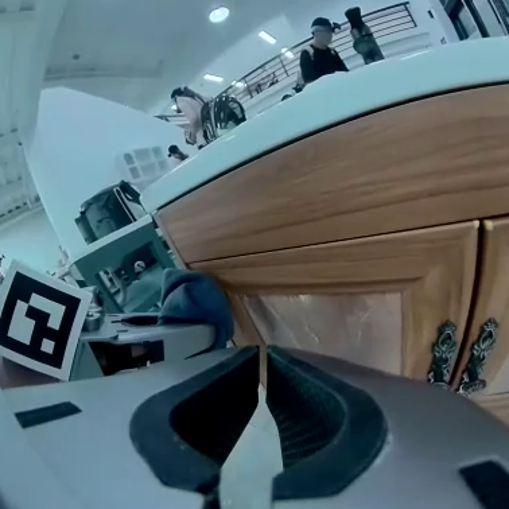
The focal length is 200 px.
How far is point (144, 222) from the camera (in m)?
0.875
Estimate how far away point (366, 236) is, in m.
0.126
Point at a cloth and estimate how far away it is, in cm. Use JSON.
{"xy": [194, 299], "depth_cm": 20.0}
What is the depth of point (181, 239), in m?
0.219
